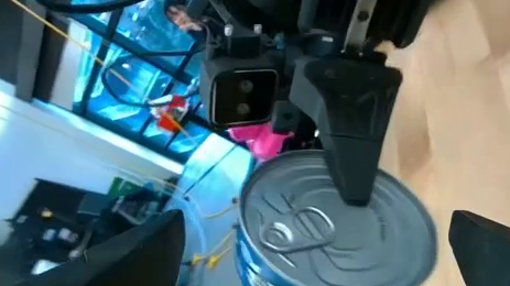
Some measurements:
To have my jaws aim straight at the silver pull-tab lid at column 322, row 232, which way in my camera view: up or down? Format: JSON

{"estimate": "down"}

